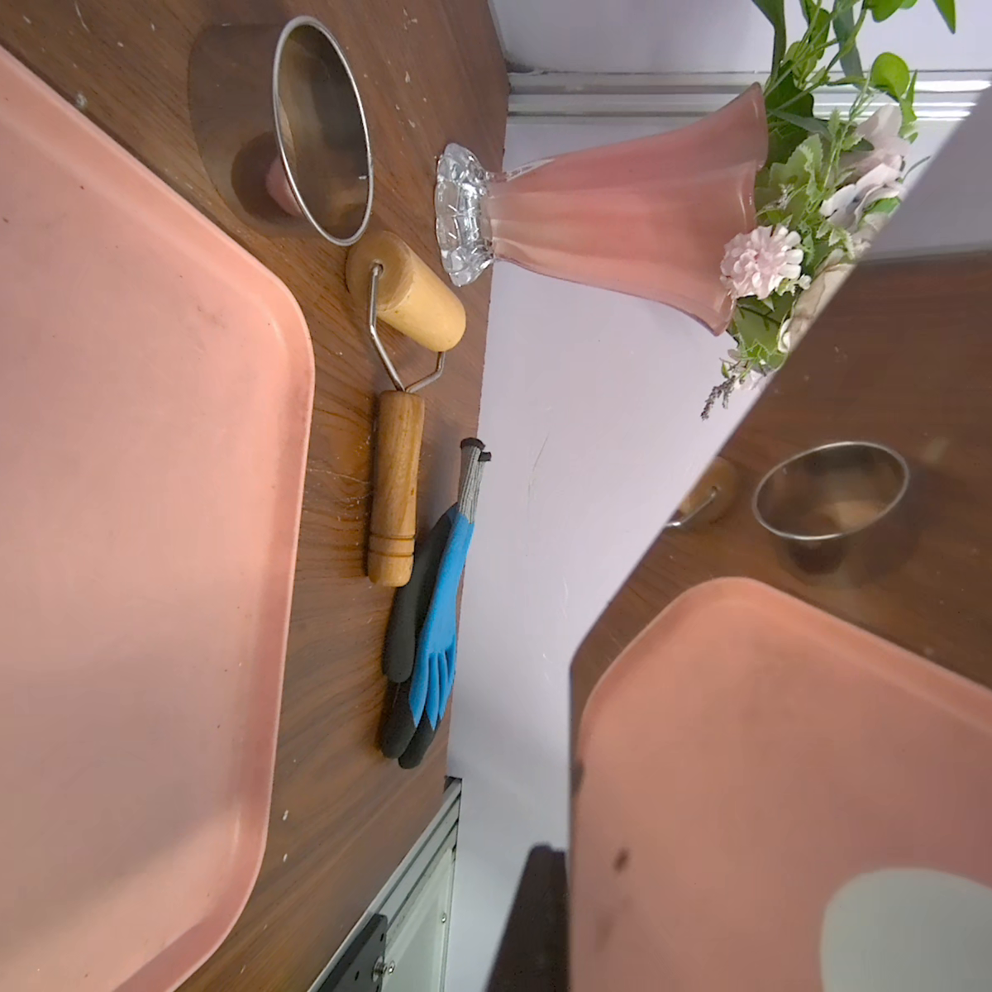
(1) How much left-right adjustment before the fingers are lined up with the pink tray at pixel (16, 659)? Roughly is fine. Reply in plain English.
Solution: For the pink tray at pixel (16, 659): 15 centimetres to the left.
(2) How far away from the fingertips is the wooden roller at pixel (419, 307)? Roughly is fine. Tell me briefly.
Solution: The wooden roller at pixel (419, 307) is 30 centimetres away.
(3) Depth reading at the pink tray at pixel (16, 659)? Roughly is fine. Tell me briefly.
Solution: Estimated at 16 centimetres.
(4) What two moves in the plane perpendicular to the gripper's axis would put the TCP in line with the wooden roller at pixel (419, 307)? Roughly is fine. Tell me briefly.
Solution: You'd move 7 centimetres to the left and 5 centimetres up.
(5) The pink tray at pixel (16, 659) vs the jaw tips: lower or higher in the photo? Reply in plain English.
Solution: In the photo, the pink tray at pixel (16, 659) appears higher than the jaw tips.
